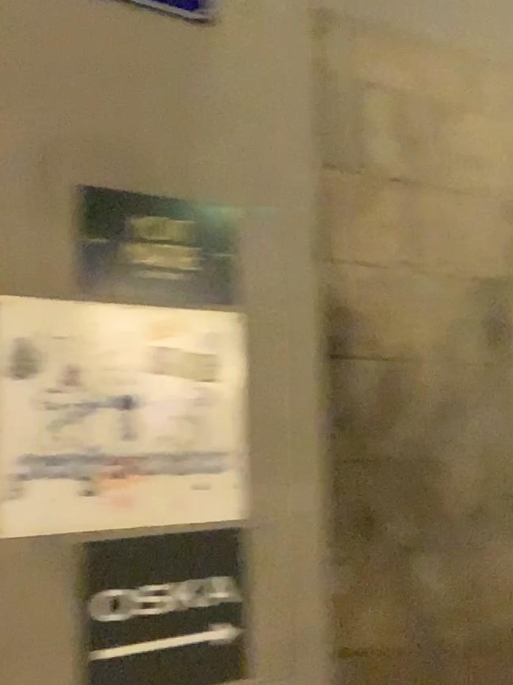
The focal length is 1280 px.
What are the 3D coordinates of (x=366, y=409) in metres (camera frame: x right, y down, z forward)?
(0.33, 0.20, 3.92)

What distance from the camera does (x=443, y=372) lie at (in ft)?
13.9

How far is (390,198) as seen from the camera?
4.10 meters

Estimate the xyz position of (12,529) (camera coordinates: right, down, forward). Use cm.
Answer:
(-56, 43, 295)

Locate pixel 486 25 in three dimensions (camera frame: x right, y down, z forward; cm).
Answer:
(81, -113, 455)

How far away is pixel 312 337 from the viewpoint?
12.1ft

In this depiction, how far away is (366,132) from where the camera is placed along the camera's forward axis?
403 cm

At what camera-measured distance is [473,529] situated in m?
4.29

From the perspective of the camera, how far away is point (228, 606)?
11.1ft

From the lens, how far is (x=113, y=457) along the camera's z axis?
3163 millimetres

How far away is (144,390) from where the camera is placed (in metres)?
3.24

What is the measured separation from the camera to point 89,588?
308 centimetres
